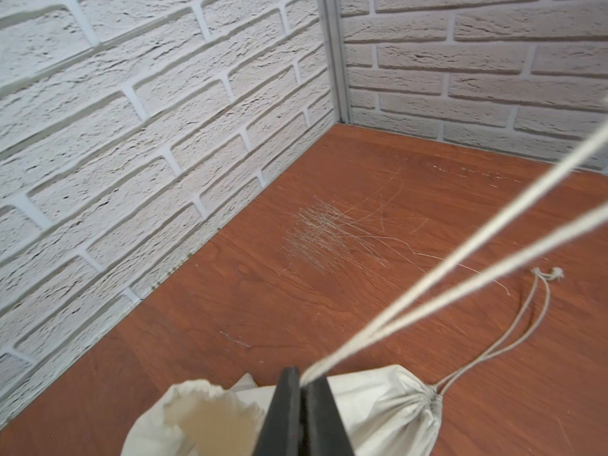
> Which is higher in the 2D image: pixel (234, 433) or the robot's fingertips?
the robot's fingertips
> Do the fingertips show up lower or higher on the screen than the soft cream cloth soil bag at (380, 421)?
higher
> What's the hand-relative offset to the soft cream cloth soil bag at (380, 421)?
right by 6.8 centimeters; down by 17.3 centimeters; forward by 8.1 centimeters
